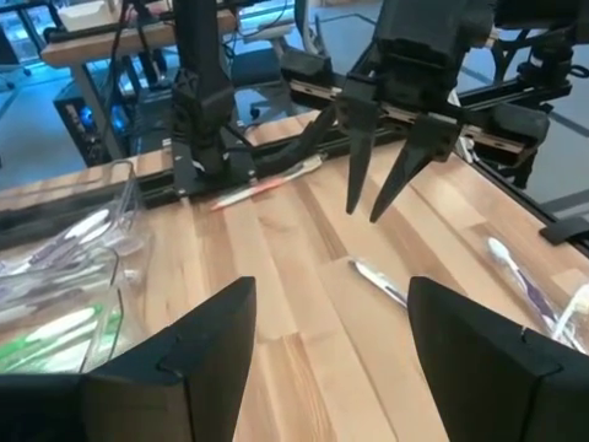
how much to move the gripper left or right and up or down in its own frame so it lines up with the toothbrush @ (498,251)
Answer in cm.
right by 20.3 centimeters, then down by 12.0 centimeters
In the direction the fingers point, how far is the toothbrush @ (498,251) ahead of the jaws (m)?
0.302 meters
